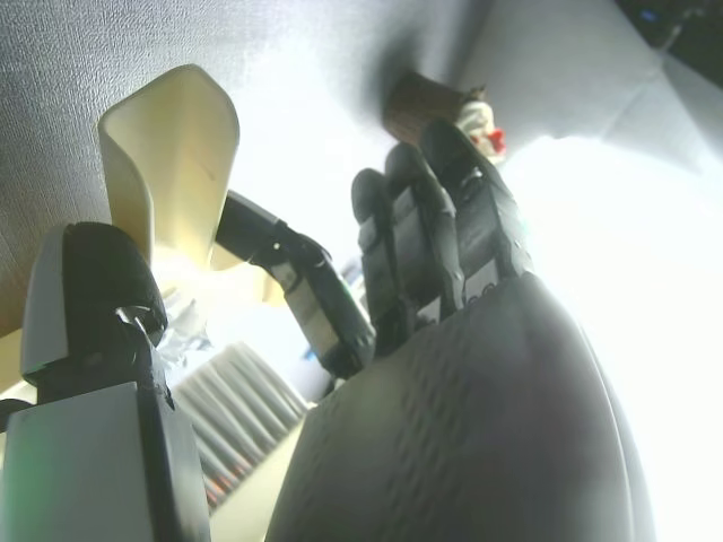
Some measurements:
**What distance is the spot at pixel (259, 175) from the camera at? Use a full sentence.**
From the lens, the spot at pixel (259, 175) is about 18.3 centimetres away.

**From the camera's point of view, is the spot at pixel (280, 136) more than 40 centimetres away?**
nope

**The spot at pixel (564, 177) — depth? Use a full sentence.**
From the lens, the spot at pixel (564, 177) is about 28.5 centimetres away.

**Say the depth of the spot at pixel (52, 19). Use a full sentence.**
Measured from the camera, the spot at pixel (52, 19) is 8.7 centimetres away.

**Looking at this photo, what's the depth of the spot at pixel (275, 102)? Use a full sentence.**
The range from the camera to the spot at pixel (275, 102) is 16.3 centimetres.

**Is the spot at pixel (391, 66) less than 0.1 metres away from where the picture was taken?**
nope

